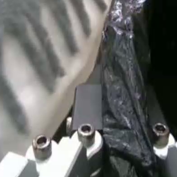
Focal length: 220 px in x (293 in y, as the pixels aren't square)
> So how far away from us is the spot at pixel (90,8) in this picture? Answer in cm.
38.7 centimetres
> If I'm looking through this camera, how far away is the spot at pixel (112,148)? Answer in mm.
93 millimetres
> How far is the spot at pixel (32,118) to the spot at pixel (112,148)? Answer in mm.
208 millimetres
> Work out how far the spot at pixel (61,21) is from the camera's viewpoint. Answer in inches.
13.2 inches
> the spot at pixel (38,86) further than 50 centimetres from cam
Nope
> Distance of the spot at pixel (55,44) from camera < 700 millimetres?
Yep
